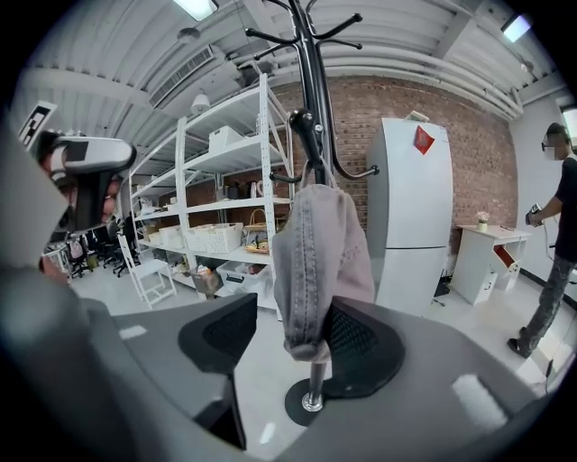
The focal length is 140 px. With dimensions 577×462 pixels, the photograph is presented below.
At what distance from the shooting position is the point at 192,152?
1.544 metres

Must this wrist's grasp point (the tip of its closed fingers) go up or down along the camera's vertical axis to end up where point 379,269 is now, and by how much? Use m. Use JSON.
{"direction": "down", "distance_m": 0.240}

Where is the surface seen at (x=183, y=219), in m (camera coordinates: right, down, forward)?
(-1.028, -0.082, 1.110)

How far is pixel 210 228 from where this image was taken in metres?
1.056

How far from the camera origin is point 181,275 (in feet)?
4.804

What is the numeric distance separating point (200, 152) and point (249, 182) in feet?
3.513

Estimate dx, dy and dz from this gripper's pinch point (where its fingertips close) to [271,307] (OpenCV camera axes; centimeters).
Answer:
(-14.6, 60.1, 91.9)

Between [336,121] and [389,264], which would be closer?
[389,264]

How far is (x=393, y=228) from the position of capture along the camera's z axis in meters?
0.714

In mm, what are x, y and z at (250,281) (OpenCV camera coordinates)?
(-309, 414, 982)

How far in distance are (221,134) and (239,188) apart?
0.536 m

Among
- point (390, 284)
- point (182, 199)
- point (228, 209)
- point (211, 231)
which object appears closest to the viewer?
point (390, 284)

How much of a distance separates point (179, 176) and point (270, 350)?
1657mm

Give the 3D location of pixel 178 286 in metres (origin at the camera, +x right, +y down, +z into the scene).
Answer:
(-1.499, 0.779, 1.427)

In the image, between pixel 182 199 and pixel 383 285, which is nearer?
pixel 383 285

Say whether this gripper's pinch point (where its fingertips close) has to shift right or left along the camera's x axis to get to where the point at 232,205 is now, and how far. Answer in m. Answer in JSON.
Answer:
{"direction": "left", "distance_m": 0.417}

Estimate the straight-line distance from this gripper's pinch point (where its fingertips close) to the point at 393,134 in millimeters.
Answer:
1006

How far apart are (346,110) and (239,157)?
119.2 centimetres

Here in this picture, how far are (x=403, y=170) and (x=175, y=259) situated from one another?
9.878 feet

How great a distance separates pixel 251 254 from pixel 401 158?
119.6 cm

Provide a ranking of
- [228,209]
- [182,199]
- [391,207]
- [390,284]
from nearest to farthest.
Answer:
[391,207] < [390,284] < [182,199] < [228,209]

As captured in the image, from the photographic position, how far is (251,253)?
3.357 ft

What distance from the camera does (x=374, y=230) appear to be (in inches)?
39.05

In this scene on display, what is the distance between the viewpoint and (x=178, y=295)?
4.198ft

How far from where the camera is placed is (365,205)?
4.049 feet

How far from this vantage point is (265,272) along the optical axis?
40.24 inches
